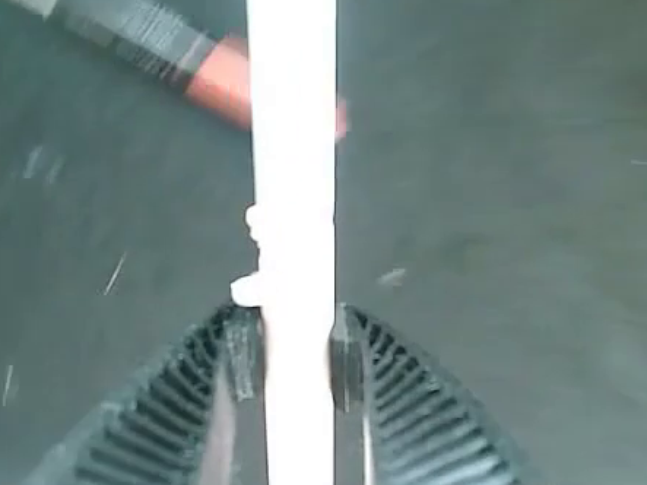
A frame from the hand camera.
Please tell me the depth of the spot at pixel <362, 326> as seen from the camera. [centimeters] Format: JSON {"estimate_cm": 12.7}
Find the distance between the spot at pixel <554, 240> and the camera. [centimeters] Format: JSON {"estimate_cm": 24.4}
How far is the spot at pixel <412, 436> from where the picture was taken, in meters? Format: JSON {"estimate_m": 0.095}
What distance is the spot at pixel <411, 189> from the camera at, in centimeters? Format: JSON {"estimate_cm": 23.2}
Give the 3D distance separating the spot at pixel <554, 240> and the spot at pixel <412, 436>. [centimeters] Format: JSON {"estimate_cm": 16.7}
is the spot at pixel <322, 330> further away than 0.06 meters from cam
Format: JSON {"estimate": true}
